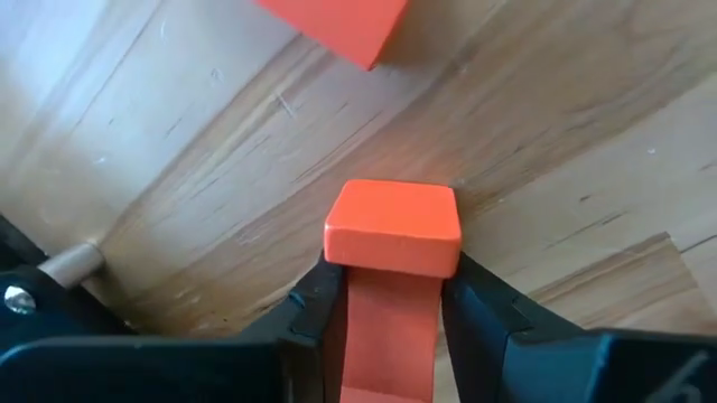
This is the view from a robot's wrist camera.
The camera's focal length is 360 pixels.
(1) How far back from the lens is pixel (438, 309) in centimeters? A rough figure will do. Tell me briefly.
Solution: It's about 9 centimeters away.
(2) From this vantage point, how far off is pixel (538, 310) in centimeters? A rough figure will do. Tell me briefly.
Solution: I'd say 7 centimeters.
(3) Find the depth of pixel (598, 22). In centimeters, please. A rough figure will do. Tell me briefly.
Solution: 8 centimeters from the camera.
(4) quick q: pixel (165, 147) under 4.8 centimeters from the cam?
Solution: No
(5) the camera and pixel (476, 119) less than 20 centimeters apart?
Solution: Yes
